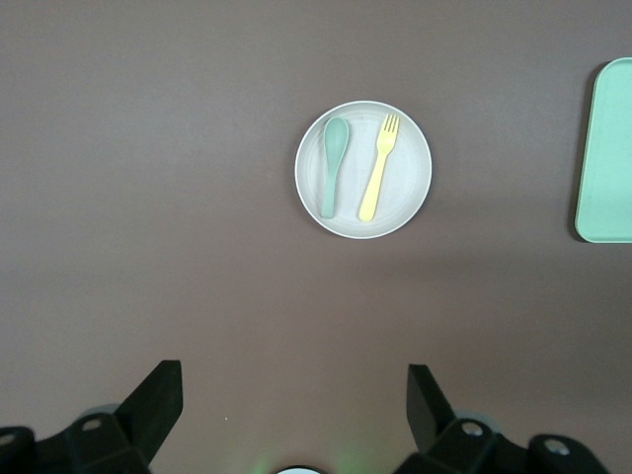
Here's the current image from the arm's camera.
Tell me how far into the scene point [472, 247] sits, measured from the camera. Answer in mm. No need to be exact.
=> 602 mm
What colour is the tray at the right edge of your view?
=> Mint green
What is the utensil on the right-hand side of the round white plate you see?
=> Fork
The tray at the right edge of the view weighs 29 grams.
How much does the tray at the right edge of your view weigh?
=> 29 grams
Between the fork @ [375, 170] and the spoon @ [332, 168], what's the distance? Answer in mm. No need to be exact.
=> 65 mm
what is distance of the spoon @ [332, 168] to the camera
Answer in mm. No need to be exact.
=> 571 mm
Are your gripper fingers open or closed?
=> Your gripper fingers are open.
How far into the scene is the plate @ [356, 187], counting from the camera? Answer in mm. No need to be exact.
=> 585 mm
